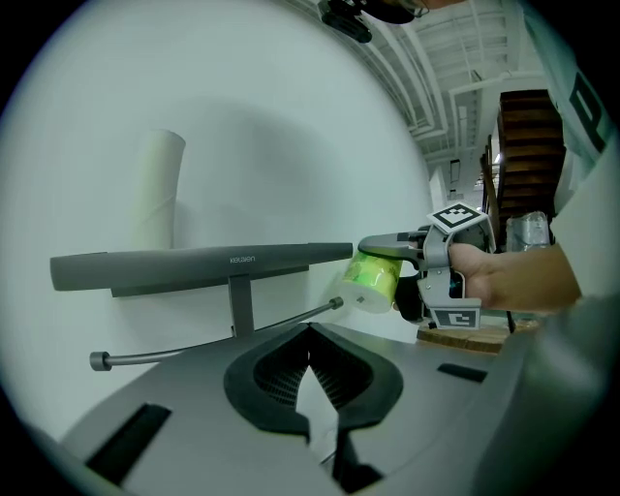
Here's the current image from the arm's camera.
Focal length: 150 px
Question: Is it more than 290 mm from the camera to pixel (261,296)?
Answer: no

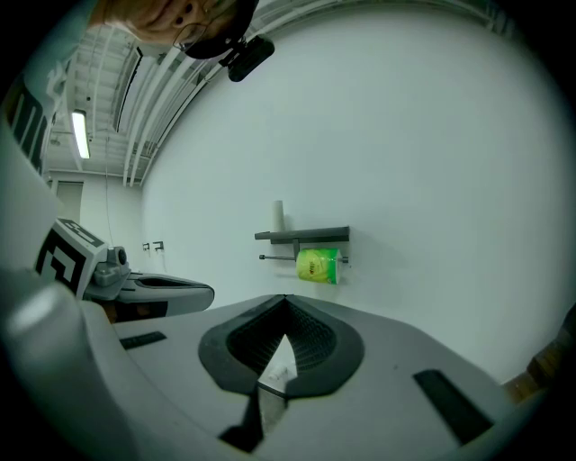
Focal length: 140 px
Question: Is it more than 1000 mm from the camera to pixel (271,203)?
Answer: no

